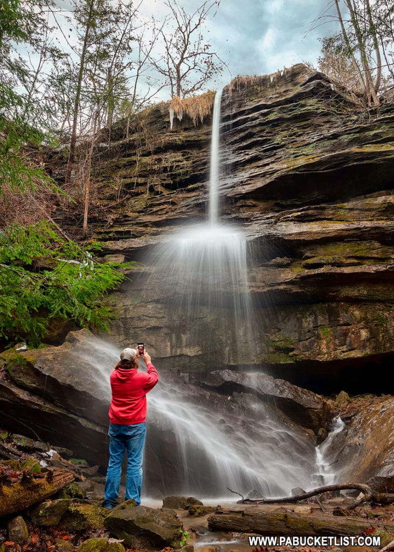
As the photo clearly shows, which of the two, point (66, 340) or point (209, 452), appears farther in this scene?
point (66, 340)

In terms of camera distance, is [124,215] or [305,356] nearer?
[305,356]

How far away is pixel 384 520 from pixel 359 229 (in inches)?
280

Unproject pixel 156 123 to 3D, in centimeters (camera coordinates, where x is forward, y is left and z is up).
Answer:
(1574, 192, 726)

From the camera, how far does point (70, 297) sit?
18.4ft

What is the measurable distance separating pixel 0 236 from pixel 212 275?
5729 millimetres

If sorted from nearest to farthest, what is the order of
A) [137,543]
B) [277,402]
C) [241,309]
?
[137,543] → [277,402] → [241,309]

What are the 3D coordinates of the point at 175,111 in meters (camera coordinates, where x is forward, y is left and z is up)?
(15.41, 0.98, 7.66)

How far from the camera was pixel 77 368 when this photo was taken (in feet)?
21.1

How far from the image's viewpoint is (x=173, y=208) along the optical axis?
12680mm

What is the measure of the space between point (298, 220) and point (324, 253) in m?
1.39

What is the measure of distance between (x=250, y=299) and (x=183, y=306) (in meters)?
1.93

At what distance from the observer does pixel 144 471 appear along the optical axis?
578 centimetres

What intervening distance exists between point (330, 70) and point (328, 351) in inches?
791

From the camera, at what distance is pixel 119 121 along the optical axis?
54.2ft

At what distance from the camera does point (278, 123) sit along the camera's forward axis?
42.6 feet

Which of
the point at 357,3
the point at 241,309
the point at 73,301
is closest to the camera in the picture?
the point at 73,301

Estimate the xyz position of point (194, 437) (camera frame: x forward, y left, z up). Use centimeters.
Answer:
(621, 5, -302)

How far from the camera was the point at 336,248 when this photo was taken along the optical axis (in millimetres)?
8961

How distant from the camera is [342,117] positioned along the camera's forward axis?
11984 mm

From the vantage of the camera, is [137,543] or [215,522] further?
[215,522]

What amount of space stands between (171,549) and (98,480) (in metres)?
3.12

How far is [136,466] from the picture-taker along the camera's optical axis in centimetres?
395
